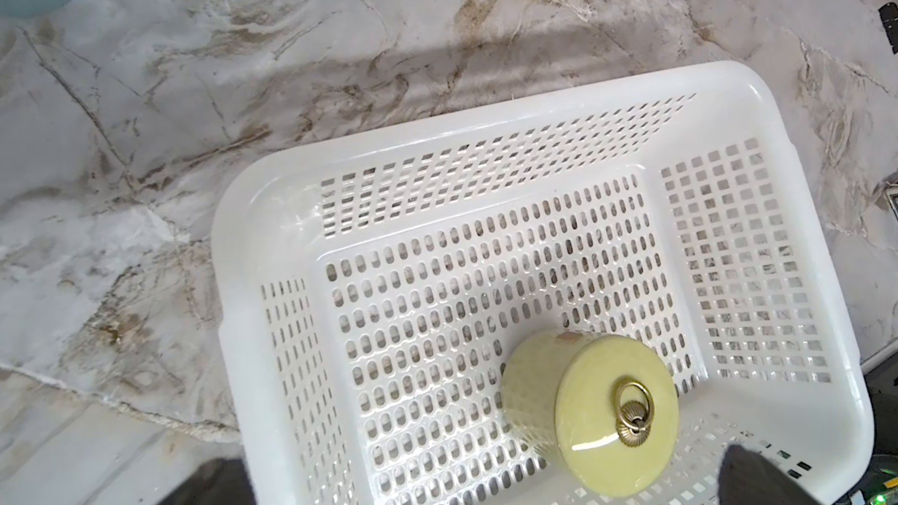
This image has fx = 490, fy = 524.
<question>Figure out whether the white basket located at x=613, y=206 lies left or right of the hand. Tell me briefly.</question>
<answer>For the white basket located at x=613, y=206, it's right.</answer>
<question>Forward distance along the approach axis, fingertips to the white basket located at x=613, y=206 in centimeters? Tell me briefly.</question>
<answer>I'd say 28.9 cm.</answer>
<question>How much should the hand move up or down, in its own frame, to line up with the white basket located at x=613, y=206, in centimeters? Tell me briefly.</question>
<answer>Move 9.5 cm down.</answer>
